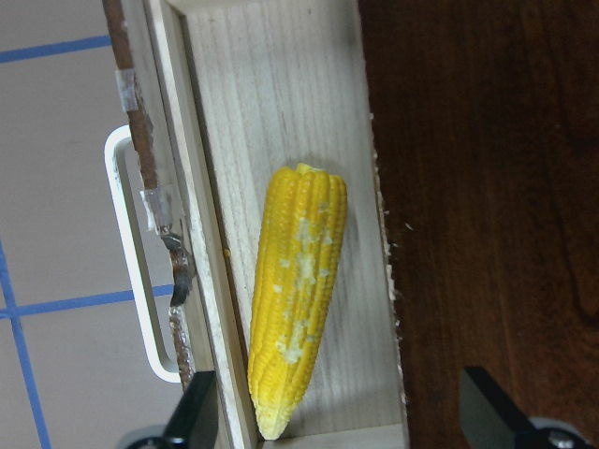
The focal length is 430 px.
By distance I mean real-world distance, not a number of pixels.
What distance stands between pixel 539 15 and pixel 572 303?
0.458 feet

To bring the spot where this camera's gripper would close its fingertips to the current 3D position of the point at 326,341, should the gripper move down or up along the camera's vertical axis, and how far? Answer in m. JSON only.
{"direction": "down", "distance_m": 0.026}

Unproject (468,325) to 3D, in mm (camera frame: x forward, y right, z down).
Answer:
(218, 83, 50)

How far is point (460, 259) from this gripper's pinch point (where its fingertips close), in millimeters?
93

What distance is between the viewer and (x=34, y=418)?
0.445 meters

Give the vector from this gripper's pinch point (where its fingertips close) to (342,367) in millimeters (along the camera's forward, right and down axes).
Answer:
(156, 17, 45)

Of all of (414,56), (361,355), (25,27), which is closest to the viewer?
(414,56)

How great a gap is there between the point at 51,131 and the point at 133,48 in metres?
0.244

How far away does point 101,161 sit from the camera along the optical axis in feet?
1.355

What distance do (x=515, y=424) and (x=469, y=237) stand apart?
11.3cm

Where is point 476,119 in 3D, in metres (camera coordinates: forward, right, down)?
(0.204, 0.082, -0.050)

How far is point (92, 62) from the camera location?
0.401m

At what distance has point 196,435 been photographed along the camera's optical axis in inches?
4.68

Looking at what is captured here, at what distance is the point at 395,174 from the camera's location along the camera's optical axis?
0.679 feet

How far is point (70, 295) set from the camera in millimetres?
429

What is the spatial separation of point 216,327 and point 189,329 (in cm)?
3.0

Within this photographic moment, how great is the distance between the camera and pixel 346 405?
12.62 inches

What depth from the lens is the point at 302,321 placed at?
26.2 cm

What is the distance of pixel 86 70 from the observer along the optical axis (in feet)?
1.319

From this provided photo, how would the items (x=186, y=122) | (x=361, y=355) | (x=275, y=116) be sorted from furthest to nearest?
(x=361, y=355) → (x=275, y=116) → (x=186, y=122)

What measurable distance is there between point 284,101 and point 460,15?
124 millimetres

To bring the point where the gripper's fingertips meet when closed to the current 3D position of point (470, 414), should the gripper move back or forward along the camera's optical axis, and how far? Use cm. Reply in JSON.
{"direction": "back", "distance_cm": 2.1}

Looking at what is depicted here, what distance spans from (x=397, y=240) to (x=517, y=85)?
9.1 centimetres

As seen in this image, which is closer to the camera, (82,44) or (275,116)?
(275,116)

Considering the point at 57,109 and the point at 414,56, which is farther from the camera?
the point at 57,109

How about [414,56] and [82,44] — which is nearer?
[414,56]

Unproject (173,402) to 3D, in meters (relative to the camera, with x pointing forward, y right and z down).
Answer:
(0.445, -0.132, 0.181)
